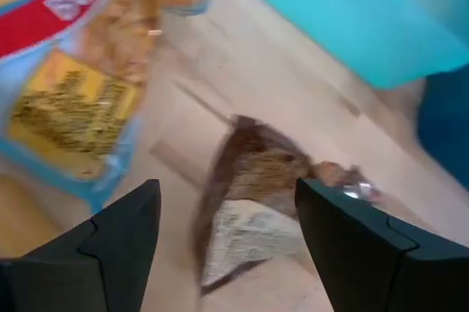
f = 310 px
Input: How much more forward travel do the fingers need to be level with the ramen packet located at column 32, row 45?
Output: 1.2 centimeters.
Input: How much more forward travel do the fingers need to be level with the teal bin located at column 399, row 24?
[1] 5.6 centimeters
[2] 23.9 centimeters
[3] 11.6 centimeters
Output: [3]
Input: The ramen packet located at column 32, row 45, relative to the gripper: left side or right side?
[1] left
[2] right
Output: [1]
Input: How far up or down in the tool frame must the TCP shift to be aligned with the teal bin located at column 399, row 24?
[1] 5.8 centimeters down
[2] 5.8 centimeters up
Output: [2]
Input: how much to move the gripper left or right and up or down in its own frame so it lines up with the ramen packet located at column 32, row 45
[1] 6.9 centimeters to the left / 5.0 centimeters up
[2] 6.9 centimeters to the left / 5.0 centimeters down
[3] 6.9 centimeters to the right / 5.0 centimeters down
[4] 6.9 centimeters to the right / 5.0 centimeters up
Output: [1]
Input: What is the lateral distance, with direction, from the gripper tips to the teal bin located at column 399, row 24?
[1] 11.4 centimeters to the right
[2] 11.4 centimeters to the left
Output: [1]
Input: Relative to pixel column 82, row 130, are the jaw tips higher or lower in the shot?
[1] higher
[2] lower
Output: [2]
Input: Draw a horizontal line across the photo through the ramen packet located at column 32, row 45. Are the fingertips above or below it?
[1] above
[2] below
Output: [2]
